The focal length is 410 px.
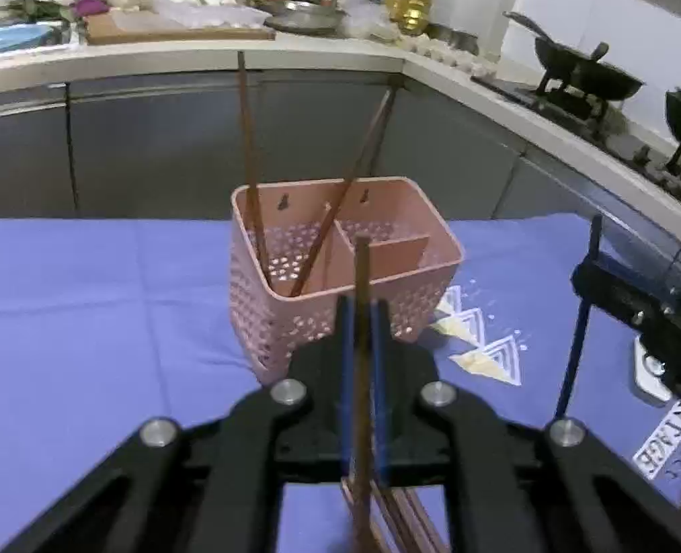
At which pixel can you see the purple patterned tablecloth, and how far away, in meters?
(37,316), 0.283 meters

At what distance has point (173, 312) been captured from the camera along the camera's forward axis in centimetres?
33.2

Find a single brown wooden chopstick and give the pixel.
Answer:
(362, 396)

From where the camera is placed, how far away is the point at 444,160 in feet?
2.95

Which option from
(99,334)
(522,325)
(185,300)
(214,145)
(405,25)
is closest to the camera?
(99,334)

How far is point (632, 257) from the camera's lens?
61.3cm

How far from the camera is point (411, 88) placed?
0.91 metres

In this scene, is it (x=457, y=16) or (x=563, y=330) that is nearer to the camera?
(x=563, y=330)

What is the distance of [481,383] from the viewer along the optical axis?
35.1 cm

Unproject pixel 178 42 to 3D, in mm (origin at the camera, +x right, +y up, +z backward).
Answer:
(-296, 404, -611)

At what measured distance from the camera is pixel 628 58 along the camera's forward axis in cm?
85.9

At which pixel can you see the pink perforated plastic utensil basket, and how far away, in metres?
[286, 329], 0.258 metres

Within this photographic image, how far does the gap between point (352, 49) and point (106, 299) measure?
30.54 inches

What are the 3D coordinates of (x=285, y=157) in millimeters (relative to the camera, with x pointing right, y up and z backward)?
(-124, 262, -889)

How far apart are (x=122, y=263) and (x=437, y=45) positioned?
1.01 metres

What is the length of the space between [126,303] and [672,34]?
4.442ft

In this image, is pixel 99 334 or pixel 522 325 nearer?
pixel 99 334

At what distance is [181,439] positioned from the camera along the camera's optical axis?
6.8 centimetres

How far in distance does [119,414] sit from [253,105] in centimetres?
66.2

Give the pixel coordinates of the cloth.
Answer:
(315, 547)

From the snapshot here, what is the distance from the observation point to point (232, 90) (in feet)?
2.28
